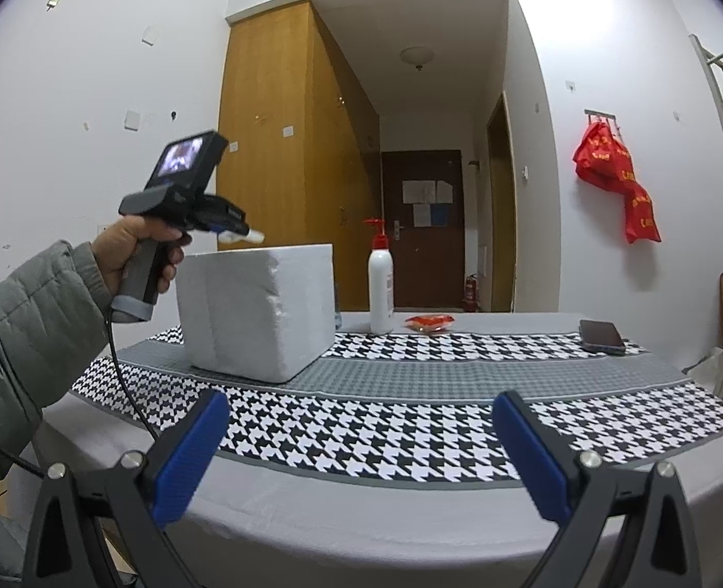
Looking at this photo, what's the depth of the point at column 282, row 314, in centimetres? 35.4
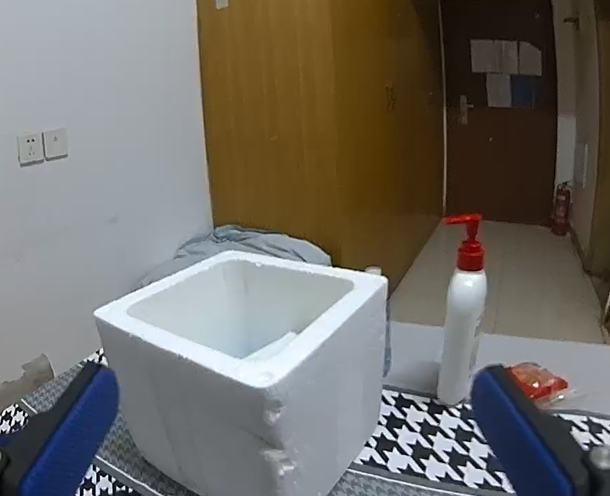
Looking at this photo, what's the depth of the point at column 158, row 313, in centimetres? 34.6
